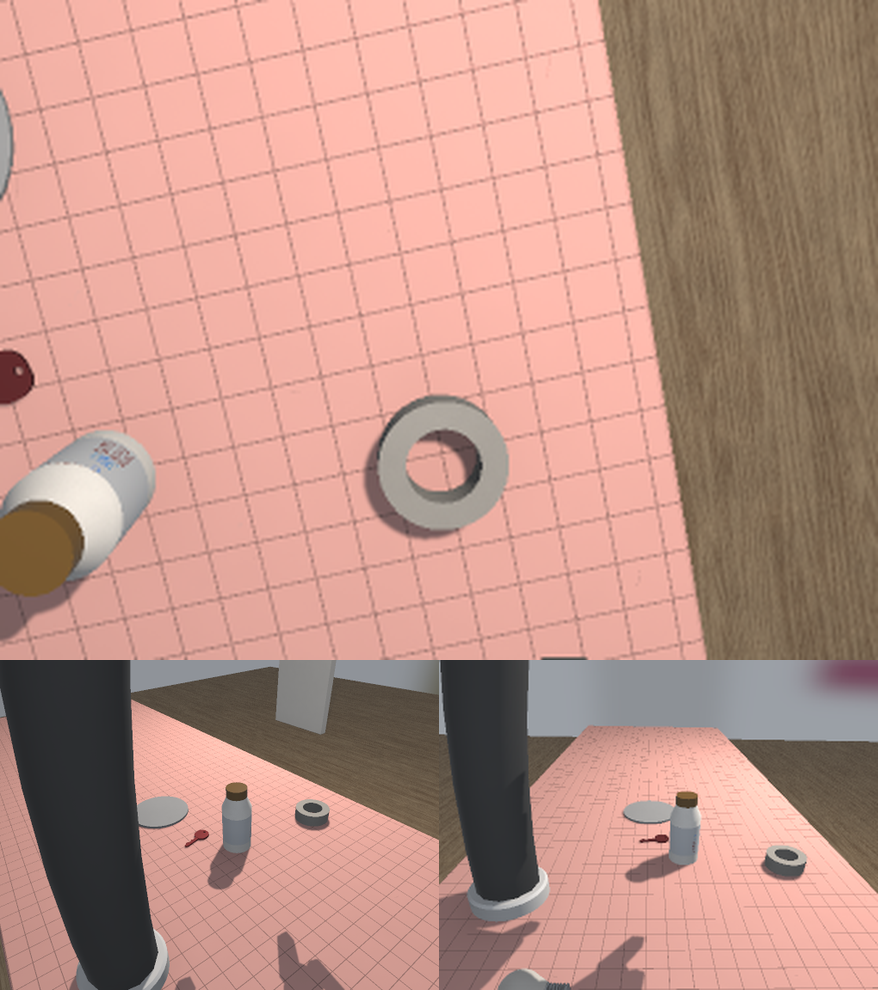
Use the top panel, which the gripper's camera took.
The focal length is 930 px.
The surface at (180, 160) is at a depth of 15.2 inches.
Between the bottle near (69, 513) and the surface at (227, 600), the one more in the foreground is the bottle near (69, 513).
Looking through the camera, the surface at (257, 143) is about 15.3 inches away.
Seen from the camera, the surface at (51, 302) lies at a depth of 15.2 inches.
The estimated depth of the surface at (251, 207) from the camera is 15.3 inches.
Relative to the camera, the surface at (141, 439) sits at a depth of 15.6 inches.
